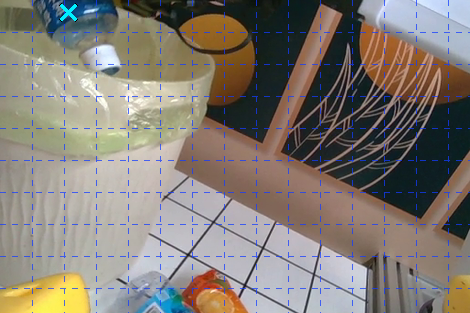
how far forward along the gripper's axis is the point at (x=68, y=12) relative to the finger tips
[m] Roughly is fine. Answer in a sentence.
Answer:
Measured along the approach axis, the fingertips are short of the point at (x=68, y=12) by 0.25 m.
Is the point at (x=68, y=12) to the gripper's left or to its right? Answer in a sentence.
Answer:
With respect to the fingers, the point at (x=68, y=12) is located on the left.
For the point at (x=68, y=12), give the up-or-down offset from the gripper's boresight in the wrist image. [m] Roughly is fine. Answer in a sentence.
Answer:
Aligning the fingers with the point at (x=68, y=12), as seen in the wrist camera, takes a vertical move of 0.05 m up.
